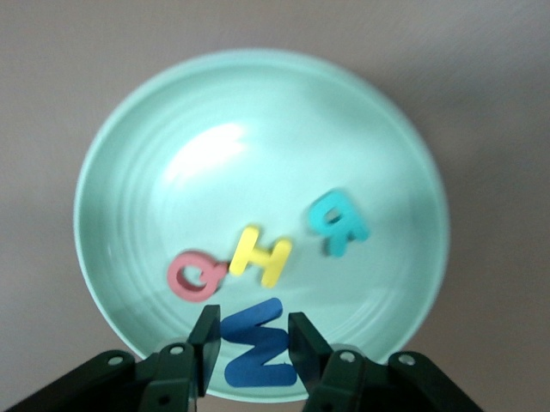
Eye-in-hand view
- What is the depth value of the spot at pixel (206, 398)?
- Approximately 24.0 cm.
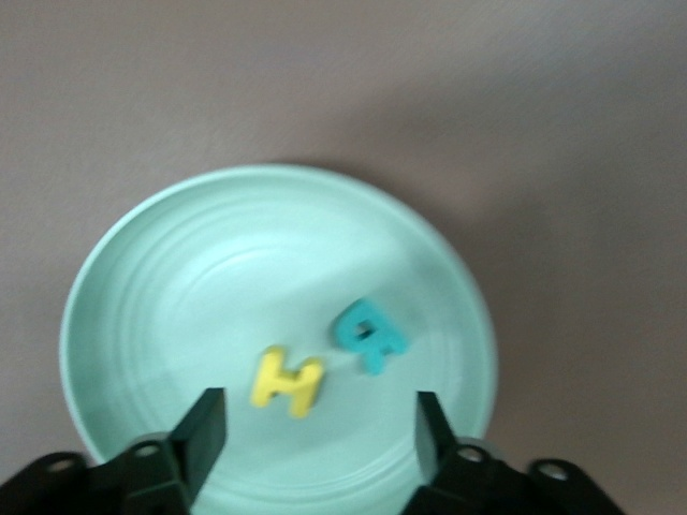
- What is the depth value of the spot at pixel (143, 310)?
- Approximately 20.4 cm.
